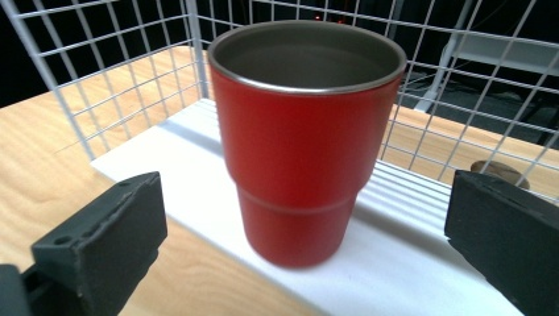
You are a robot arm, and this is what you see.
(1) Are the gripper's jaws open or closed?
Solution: The gripper's jaws are open.
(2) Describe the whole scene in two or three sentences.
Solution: A red tumbler with a metallic rim stands on a flat white surface, with light wood around it. White wire grid panels stand behind it, and the background beyond them is dark. Two black gripper jaws reach in from the left and right edges of the view.
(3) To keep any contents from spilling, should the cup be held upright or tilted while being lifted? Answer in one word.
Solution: Upright
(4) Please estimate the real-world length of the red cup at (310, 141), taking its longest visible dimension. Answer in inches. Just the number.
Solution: 5.5
